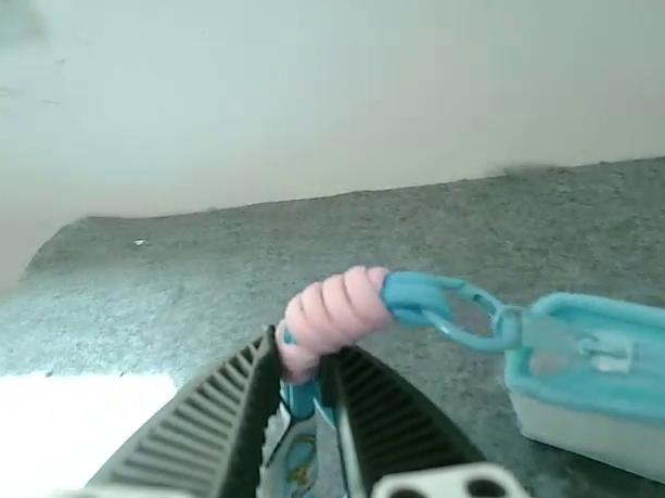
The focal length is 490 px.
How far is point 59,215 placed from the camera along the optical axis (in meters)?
0.652

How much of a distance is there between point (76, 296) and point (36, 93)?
228mm

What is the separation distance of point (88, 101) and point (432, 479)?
0.563 metres

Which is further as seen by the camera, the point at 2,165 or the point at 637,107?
the point at 2,165

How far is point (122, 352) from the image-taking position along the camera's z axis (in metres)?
0.411

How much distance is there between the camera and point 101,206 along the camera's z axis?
62.7cm

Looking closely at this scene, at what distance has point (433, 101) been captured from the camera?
0.471 meters

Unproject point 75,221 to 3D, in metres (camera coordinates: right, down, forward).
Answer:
(-0.307, -0.032, 0.585)

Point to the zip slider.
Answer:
(575, 343)

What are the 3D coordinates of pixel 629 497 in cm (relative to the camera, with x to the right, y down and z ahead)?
(15.4, 12.9, 25.1)

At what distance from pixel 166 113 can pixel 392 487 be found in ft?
1.698

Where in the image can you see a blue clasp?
[445,310]

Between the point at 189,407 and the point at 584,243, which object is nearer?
the point at 189,407

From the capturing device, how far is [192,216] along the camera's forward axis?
0.526 m

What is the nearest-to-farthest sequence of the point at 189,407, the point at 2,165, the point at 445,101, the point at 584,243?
the point at 189,407 < the point at 584,243 < the point at 445,101 < the point at 2,165

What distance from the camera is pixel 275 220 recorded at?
0.480 m

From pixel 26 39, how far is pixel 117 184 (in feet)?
0.578

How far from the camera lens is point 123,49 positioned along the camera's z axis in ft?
1.569

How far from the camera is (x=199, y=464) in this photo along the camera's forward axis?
0.080 m
